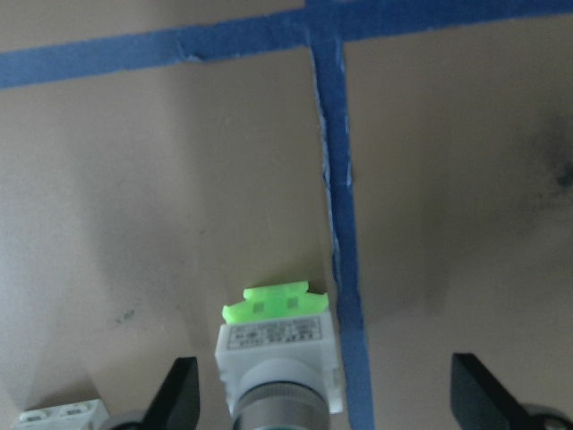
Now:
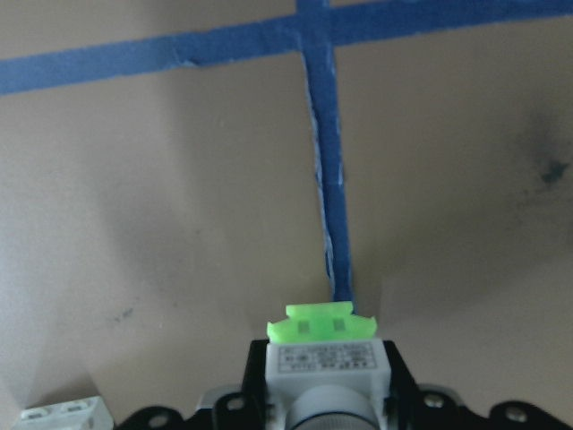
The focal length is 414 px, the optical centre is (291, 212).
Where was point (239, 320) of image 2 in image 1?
hidden
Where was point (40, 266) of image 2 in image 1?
[40, 265]
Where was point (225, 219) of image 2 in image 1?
[229, 219]
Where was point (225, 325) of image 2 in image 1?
hidden
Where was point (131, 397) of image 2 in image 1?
[131, 400]
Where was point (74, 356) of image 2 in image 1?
[74, 357]
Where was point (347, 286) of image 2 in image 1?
[355, 290]
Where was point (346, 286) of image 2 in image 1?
[353, 290]
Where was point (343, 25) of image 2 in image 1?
[353, 20]
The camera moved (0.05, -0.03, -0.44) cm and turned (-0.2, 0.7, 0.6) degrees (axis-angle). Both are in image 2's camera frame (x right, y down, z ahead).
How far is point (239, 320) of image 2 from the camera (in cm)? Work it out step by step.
In image 1: hidden, so can't triangulate
Depth by eye ~ 16.6 cm
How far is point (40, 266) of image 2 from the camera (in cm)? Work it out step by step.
In image 1: (40, 265)
Lens distortion: small
With the camera's turn undone = (40, 265) rotated by (0.2, -0.7, -0.6) degrees = (34, 267)
Parallax in x = 34 - 40 = -6 px, too small to triangulate
Depth by eye ~ 15.3 cm
